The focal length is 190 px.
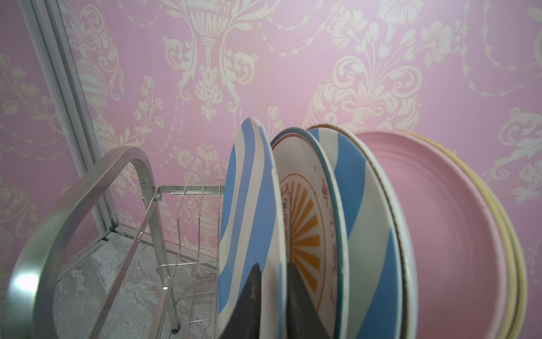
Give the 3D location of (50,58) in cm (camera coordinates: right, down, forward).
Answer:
(-44.2, -19.9, 37.9)

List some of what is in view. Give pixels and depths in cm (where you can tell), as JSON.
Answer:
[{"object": "silver dish rack", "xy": [88, 190], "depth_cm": 12.4}, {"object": "orange sunburst plate", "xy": [301, 223]}, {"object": "yellow-rimmed plate", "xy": [510, 249]}, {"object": "pink plate", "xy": [439, 219], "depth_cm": 14.5}, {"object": "blue-and-white striped plate", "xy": [249, 205]}]

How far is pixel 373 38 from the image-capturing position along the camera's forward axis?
271 mm

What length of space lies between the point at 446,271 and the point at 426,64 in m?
0.262

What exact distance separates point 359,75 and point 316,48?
7.7cm

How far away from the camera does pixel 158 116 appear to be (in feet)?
1.357

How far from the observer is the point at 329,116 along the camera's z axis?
0.329 metres

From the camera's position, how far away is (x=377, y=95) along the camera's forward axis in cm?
29.9

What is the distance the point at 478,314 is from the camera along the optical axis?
11.1cm

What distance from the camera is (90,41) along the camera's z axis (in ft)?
1.246

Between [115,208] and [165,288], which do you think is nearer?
[165,288]

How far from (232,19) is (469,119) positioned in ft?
1.280

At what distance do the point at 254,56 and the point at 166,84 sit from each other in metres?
0.190

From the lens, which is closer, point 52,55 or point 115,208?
point 52,55

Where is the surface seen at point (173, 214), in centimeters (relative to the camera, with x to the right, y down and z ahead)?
(-28.0, 13.0, 53.6)

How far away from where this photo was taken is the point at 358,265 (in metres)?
0.106

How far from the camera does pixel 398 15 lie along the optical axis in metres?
0.255

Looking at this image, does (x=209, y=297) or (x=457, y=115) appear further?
(x=209, y=297)
